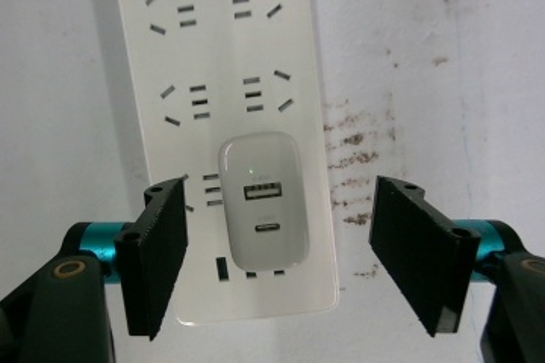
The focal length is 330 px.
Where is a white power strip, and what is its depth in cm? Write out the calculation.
Pixel: (221, 53)
Edges: (147, 163), (323, 144)
Size in the image = √((323 − 147)² + (163 − 144)²) = 177 px
Real size ≈ 8.5 cm
Depth = focal length × real size / size in the image = 330 × 8.5 / 177 = 15.8 cm
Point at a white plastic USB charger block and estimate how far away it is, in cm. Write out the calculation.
Pixel: (259, 162)
Edges: (256, 133), (272, 270)
Size in the image = √((272 − 256)² + (270 − 133)²) = 138 px
Real size ≈ 6.6 cm
Depth = focal length × real size / size in the image = 330 × 6.6 / 138 = 15.8 cm
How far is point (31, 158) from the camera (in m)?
0.191
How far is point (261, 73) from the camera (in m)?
0.151
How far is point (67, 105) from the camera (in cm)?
18.6
